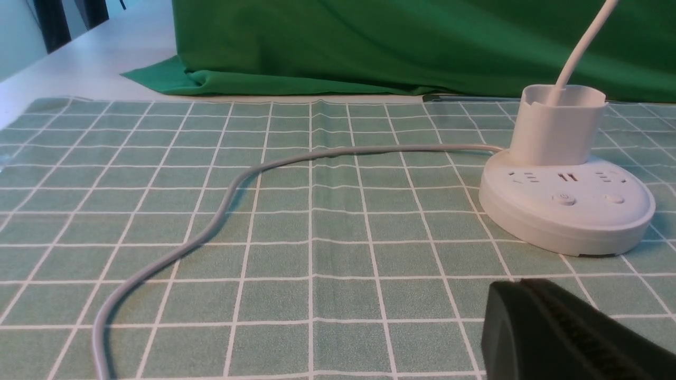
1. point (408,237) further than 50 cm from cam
No.
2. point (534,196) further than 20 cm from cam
Yes.
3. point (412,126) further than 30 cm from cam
Yes.
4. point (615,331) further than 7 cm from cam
Yes.
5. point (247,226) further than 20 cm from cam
Yes.
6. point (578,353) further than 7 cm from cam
Yes.
